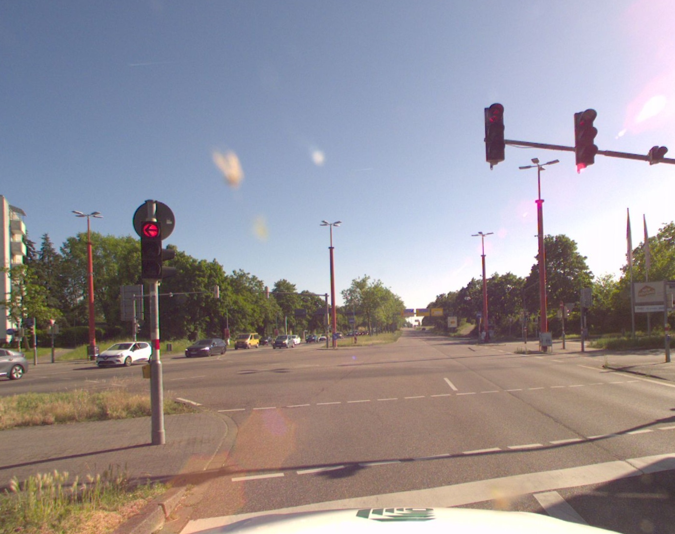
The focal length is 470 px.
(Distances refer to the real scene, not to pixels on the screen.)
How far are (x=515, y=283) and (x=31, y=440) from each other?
6988 centimetres

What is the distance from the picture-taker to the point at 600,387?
36.9 ft

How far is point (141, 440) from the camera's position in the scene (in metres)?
7.24

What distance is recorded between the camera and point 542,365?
18.1 m

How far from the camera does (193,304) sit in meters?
65.5

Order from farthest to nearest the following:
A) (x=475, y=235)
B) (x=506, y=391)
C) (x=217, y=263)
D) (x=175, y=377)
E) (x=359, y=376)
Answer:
(x=217, y=263), (x=475, y=235), (x=175, y=377), (x=359, y=376), (x=506, y=391)

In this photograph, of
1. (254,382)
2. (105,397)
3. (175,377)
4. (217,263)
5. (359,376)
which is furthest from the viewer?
(217,263)

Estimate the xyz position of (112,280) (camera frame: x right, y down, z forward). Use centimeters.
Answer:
(-3519, 256, 7993)

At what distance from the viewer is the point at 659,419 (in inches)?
280

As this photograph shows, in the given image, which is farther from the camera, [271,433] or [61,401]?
[61,401]

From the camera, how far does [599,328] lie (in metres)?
60.6

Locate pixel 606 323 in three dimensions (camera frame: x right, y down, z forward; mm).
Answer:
(37766, 7641, 61621)

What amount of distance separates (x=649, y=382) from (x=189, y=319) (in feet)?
215

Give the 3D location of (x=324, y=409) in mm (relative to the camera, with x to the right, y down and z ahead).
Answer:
(-217, 2882, 9446)

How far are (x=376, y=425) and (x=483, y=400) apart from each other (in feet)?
11.3

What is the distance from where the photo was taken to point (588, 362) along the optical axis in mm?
18800

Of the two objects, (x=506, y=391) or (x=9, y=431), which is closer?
(x=9, y=431)

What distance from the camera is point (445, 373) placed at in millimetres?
16247

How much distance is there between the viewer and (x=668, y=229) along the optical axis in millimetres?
35583

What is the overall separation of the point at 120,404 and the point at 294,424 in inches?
162

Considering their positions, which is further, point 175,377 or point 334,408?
point 175,377

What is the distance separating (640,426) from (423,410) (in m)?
3.83

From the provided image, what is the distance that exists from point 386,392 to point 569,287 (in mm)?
58719
